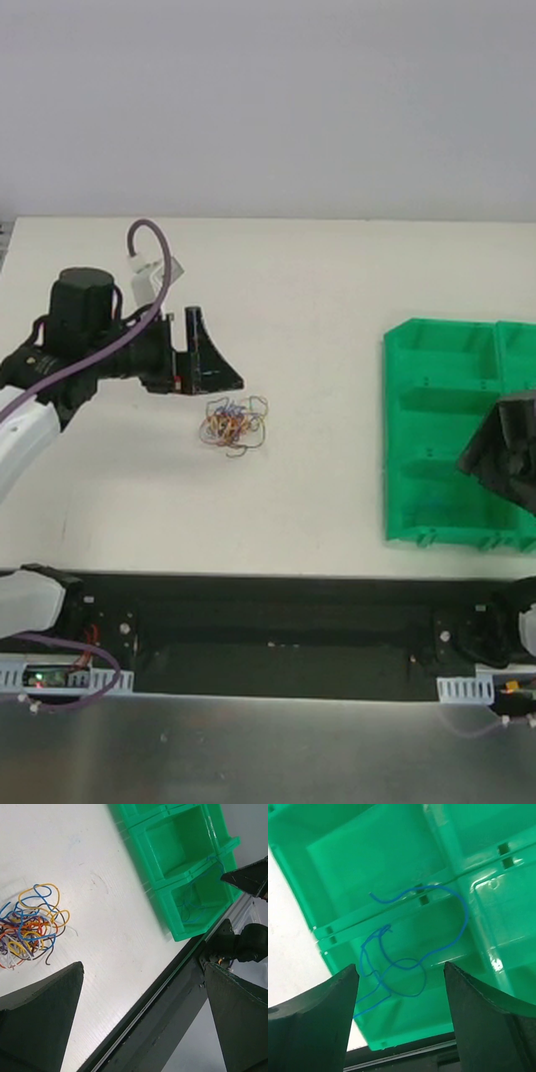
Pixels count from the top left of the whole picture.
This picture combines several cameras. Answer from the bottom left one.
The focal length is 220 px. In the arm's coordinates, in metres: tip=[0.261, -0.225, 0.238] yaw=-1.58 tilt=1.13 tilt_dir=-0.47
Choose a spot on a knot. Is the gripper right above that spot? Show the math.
Knot: at (24, 927)
Going straight down, the gripper lands at: (37, 960)
Offset right in the picture ≈ -0.032 m
Offset up in the picture ≈ 0.040 m
Picture right, in the arm's axes = (cos(yaw), sin(yaw)) = (cos(-1.58), sin(-1.58)) = (-0.009, -1.000)
Picture up, in the arm's axes = (-sin(yaw), cos(yaw)) = (1.000, -0.009)
Move = offset right * picture right + offset up * picture up = -0.032 * (-0.009, -1.000) + 0.040 * (1.000, -0.009) = (0.040, 0.032) m
Goal = tip + move = (0.261, -0.225) + (0.040, 0.032) = (0.301, -0.193) m
Length of the move = sqrt(0.040^2 + 0.032^2) = 0.051 m
Lined up (within 0.02 m)? 0.051 >= 0.02, so no
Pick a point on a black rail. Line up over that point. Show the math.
Black rail: at (177, 988)
Going straight down, the gripper lands at: (37, 960)
Offset right in the picture ≈ 0.307 m
Offset up in the picture ≈ -0.072 m
Picture right, in the arm's axes = (cos(yaw), sin(yaw)) = (cos(-1.58), sin(-1.58)) = (-0.009, -1.000)
Picture up, in the arm's axes = (-sin(yaw), cos(yaw)) = (1.000, -0.009)
Move = offset right * picture right + offset up * picture up = 0.307 * (-0.009, -1.000) + (-0.072) * (1.000, -0.009) = (-0.075, -0.306) m
Goal = tip + move = (0.261, -0.225) + (-0.075, -0.306) = (0.186, -0.531) m
Length of the move = sqrt((-0.075)^2 + (-0.306)^2) = 0.315 m
Lined up before the move (within 0.02 m)? 0.315 >= 0.02, so no
